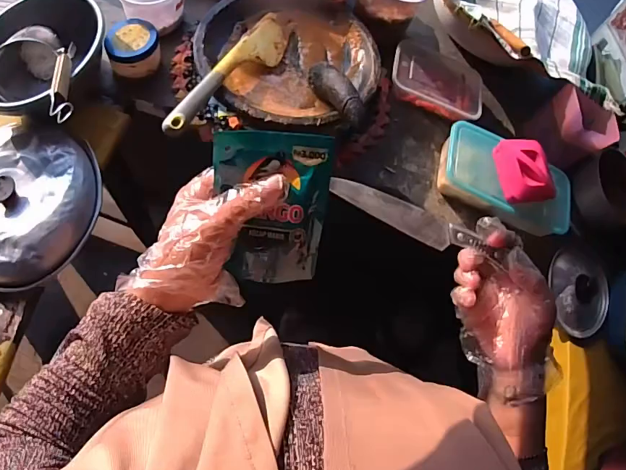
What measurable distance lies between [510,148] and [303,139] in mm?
480

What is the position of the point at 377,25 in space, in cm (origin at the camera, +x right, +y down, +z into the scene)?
(12.8, -37.4, 73.0)

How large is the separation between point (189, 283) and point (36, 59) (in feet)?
1.959

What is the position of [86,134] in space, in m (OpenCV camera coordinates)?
(-0.352, -0.168, 0.630)

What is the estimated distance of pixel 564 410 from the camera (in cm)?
67.2

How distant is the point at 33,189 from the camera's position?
0.563m

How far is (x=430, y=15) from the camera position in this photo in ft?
2.783

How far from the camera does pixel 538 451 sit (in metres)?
0.355

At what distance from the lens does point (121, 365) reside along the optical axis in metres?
0.297

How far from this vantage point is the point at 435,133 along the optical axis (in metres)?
0.770

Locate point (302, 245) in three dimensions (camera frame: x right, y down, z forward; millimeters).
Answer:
(-8, 8, 355)

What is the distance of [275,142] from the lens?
1.077 feet

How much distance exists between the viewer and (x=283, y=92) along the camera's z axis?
2.223 feet

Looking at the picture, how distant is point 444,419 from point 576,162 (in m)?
0.732

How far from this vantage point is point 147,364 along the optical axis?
0.312 m

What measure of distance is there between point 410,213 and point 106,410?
1.042ft
